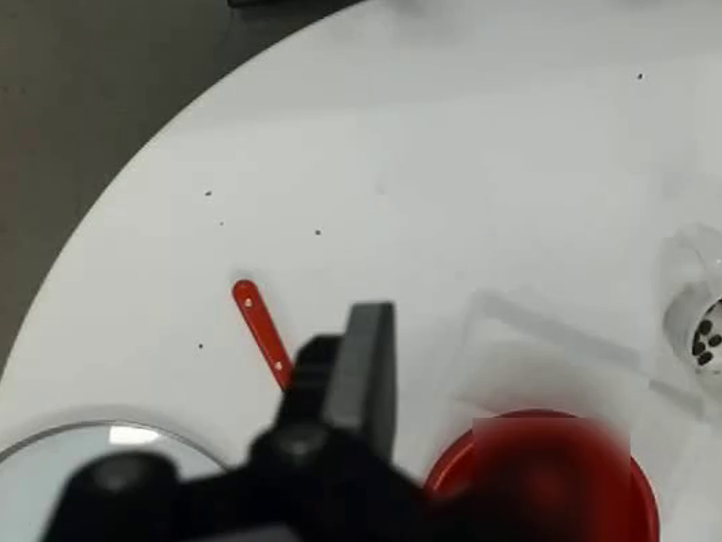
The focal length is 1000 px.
what's the real distance the spot at pixel (717, 516) to the red bowl at (644, 522)
Options: 4.0 cm | 5.7 cm | 8.0 cm
8.0 cm

Is the spot at pixel (393, 139) more distant from the camera than 100 cm?
Options: No | Yes
No

Say the depth of the red bowl at (644, 522).
Options: 70.4 cm | 44.0 cm
70.4 cm

Would you say the spot at pixel (385, 204) lies more than 170 cm from where the camera is?
Options: No | Yes
No

How far away from the viewer does the spot at pixel (190, 90) sit?
Options: 70.6 cm | 276.7 cm | 139.7 cm
139.7 cm

Measure the straight-line distance from the spot at pixel (385, 204) to the spot at pixel (393, 139).
Options: 2.2 cm | 9.9 cm | 1.0 cm | 4.7 cm
4.7 cm

distance camera the spot at pixel (703, 524)
Options: 112.0 cm | 74.6 cm | 168.3 cm
74.6 cm

